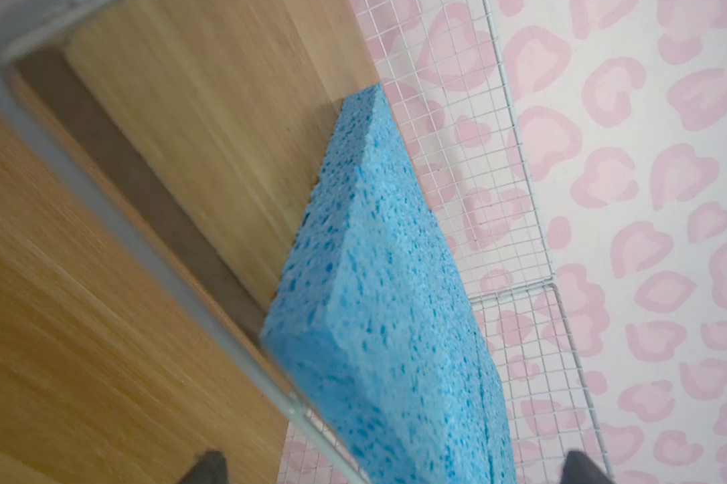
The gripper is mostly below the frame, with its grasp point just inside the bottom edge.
Could you estimate how far the blue sponge at (373, 335) is from the fingertips of the gripper?
a: 28 millimeters
b: 49 millimeters
c: 84 millimeters
d: 144 millimeters
a: 28 millimeters
